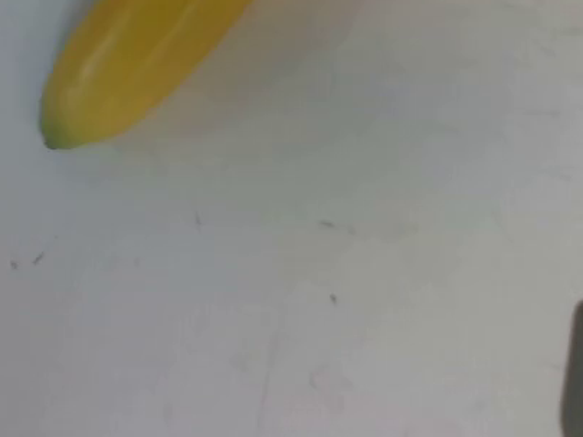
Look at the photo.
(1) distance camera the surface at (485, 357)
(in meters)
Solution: approximately 0.265 meters
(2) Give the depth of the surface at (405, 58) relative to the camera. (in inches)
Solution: approximately 10.3 inches
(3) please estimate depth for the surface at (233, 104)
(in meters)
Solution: approximately 0.282 meters
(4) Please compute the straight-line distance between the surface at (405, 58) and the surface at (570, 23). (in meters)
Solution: approximately 0.048 meters
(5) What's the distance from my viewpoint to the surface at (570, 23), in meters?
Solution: approximately 0.247 meters
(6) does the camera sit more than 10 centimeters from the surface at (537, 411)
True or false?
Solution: true
